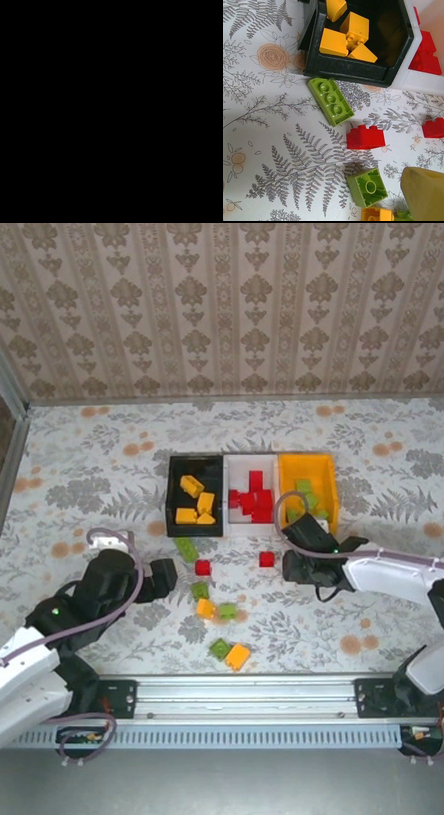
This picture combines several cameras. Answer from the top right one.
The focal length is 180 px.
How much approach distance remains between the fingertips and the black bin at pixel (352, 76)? 14.4 centimetres
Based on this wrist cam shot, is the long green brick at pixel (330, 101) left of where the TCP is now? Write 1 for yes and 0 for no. 0
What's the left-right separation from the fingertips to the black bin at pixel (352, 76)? 5.2 centimetres right
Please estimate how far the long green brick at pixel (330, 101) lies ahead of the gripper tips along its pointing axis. 13.8 centimetres
